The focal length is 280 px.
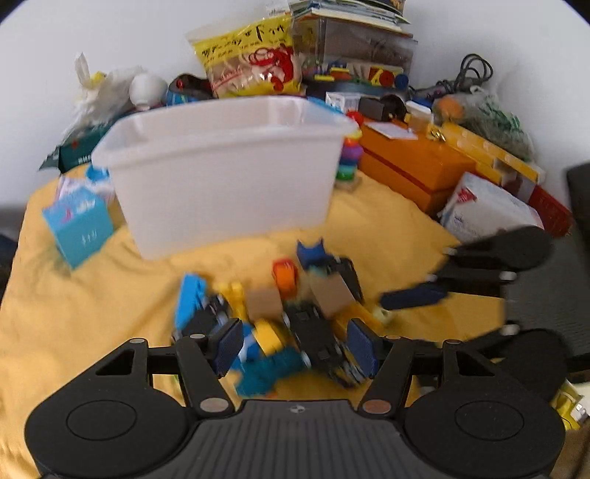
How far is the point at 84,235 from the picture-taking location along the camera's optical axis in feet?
0.896

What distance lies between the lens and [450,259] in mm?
184

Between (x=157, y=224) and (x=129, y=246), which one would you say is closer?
(x=157, y=224)

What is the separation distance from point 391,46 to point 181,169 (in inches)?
26.00

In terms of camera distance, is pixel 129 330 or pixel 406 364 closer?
pixel 406 364

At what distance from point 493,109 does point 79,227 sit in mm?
708

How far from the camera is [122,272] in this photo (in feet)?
0.875

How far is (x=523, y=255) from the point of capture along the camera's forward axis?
0.445 feet

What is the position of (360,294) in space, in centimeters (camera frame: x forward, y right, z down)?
(26.4, 6.4, 3.5)

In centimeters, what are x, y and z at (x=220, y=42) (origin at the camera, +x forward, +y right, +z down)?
(52.7, -19.1, -56.0)

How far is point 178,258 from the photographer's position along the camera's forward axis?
0.296 meters

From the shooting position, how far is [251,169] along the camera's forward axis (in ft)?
0.868

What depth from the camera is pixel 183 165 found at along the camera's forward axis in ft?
0.757

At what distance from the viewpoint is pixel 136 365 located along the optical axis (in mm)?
72

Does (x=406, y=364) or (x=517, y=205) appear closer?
(x=406, y=364)

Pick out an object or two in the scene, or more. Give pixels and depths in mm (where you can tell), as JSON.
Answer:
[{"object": "white plastic bin", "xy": [221, 184], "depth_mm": 263}, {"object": "yellow cloth", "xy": [92, 313], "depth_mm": 222}, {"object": "ring-stacking toy", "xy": [348, 162]}, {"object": "light blue box", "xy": [79, 228], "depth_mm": 264}, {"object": "black toy car", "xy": [313, 331], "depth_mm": 208}, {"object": "snack bag", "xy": [250, 59], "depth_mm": 519}]

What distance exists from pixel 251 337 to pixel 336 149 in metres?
0.213

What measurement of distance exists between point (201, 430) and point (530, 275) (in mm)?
185
